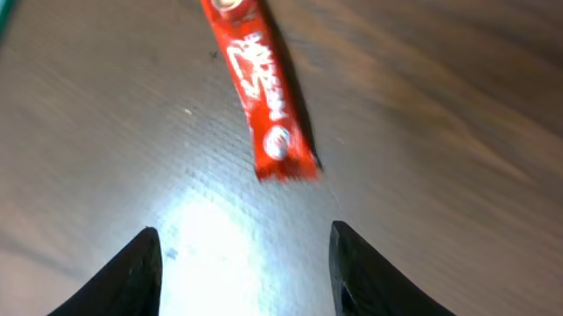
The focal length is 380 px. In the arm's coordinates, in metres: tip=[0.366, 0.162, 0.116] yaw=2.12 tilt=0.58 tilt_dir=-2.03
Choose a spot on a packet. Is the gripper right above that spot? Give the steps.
Packet: pixel (283, 156)
Spot straight below the gripper: (311, 195)
Gap right in the image: about -0.014 m
Gap up in the image: about 0.021 m
Image right, in the arm's axes = (cos(yaw), sin(yaw)) = (cos(2.12), sin(2.12)) = (-0.522, 0.853)
Image up, in the arm's axes = (-sin(yaw), cos(yaw)) = (-0.853, -0.522)
Move = gap right * image right + gap up * image up = -0.014 * (-0.522, 0.853) + 0.021 * (-0.853, -0.522) = (-0.011, -0.023) m
Target = tip + move = (0.366, 0.162) + (-0.011, -0.023) = (0.355, 0.139) m
Distance to move = sqrt((-0.011)^2 + (-0.023)^2) = 0.025 m
Lined up (within 0.02 m)? 0.025 >= 0.02, so no
